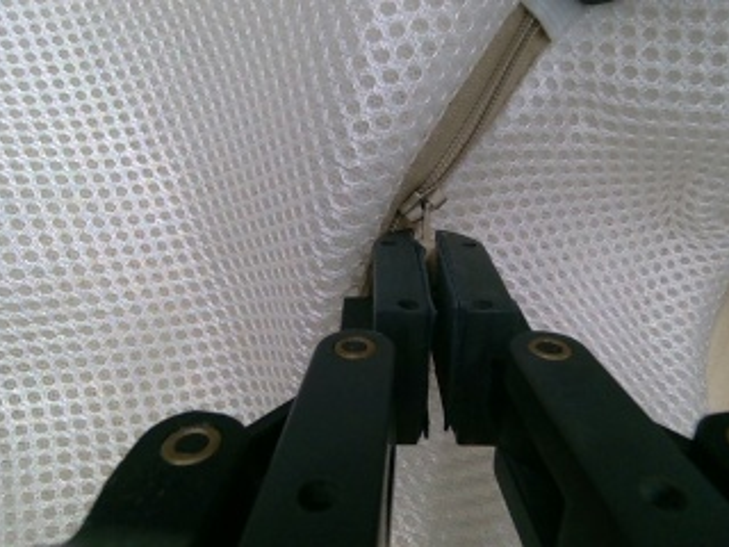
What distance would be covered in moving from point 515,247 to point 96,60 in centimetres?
11.2

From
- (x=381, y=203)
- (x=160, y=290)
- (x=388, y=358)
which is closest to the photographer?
(x=388, y=358)

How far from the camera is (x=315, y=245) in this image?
102mm

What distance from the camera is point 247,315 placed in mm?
115

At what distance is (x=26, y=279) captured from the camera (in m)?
0.123

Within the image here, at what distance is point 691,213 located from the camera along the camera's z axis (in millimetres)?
119

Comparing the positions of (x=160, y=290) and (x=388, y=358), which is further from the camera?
(x=160, y=290)

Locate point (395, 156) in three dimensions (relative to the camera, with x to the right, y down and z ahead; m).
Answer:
(0.006, -0.022, 0.091)

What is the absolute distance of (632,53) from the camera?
0.100 meters

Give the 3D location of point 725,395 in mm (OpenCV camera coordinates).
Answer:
(98, 33, 128)

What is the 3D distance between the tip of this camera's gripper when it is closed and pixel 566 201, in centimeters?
3.8

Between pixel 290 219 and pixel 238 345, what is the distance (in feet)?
0.107

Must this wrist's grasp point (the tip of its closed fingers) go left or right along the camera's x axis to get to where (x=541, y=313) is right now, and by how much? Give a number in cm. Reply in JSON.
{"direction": "right", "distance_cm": 2.6}

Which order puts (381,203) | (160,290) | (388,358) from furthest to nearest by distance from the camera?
1. (160,290)
2. (381,203)
3. (388,358)

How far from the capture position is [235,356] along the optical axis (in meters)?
0.116

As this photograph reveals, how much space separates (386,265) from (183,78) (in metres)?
0.074

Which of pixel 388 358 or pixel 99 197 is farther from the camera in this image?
pixel 99 197

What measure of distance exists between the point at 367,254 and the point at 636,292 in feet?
0.225

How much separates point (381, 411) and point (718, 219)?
113 millimetres

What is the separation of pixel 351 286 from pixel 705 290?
90 millimetres

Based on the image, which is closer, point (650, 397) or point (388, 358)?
point (388, 358)

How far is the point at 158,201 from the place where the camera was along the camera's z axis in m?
0.122

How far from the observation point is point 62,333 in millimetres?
120

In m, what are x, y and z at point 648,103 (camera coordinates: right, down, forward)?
(0.062, -0.037, 0.104)

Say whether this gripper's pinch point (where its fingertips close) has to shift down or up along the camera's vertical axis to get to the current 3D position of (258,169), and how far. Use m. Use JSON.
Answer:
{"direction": "up", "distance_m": 0.025}

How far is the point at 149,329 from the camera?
117 mm

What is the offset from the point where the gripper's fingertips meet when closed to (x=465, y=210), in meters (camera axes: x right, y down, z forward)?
(0.007, -0.016, 0.002)
